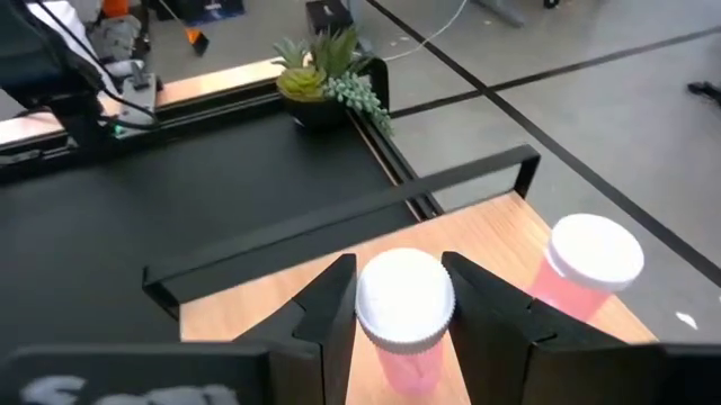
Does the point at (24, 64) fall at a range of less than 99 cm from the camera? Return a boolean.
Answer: True
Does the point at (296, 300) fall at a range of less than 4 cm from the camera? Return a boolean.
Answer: False
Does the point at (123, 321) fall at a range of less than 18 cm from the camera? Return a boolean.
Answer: False
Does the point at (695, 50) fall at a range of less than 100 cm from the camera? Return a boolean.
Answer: False
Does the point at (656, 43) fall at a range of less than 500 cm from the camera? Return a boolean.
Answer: True
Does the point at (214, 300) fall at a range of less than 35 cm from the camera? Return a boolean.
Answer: True
